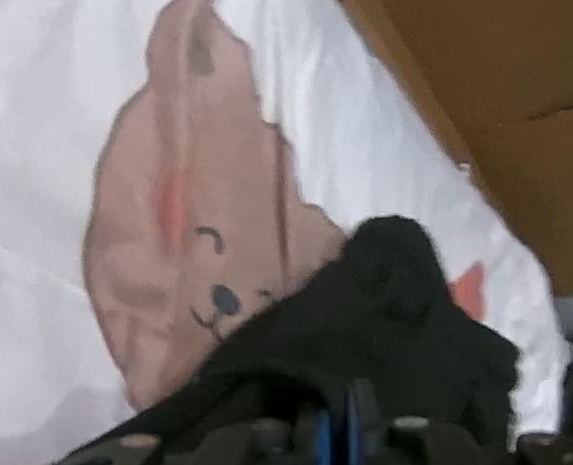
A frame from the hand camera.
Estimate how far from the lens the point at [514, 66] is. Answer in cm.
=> About 43.4 centimetres
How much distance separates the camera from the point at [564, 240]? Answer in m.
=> About 0.535 metres
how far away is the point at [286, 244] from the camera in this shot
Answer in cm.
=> About 28.4 centimetres
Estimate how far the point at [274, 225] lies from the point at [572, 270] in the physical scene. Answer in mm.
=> About 406 millimetres
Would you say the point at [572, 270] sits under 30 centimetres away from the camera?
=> Nope
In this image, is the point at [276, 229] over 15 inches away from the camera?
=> Nope
